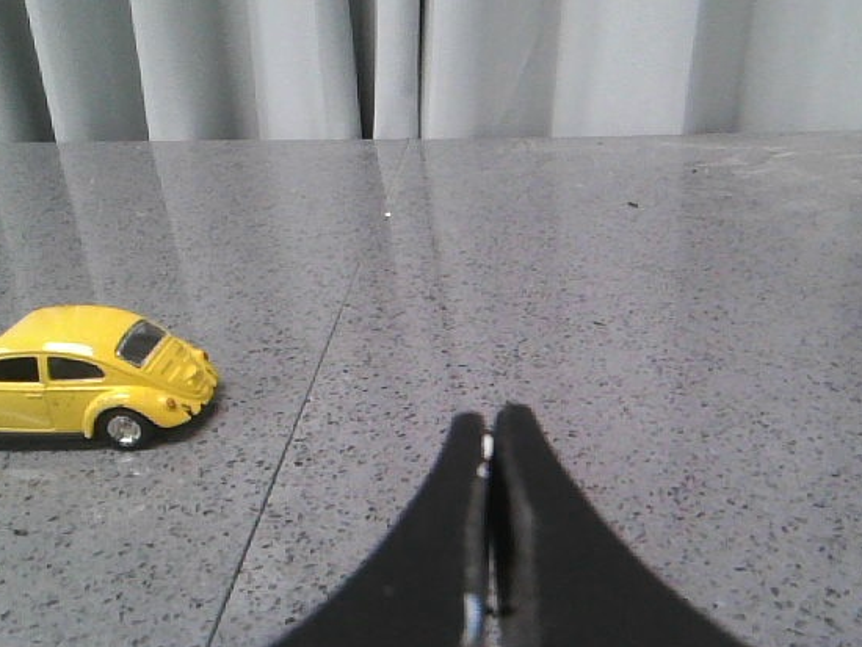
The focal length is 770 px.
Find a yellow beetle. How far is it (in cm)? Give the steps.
Position in the image: (91, 372)
Opposite edges: (95, 435), (111, 308)
Span in the image = √((111 - 95)² + (435 - 308)²) = 128 px
True span ≈ 4.8 cm
Distance = focal length × true span / span in the image = 770 × 4.8 / 128 = 28.9 cm
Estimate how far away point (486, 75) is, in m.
0.674
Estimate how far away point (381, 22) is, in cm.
64.8
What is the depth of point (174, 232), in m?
0.483
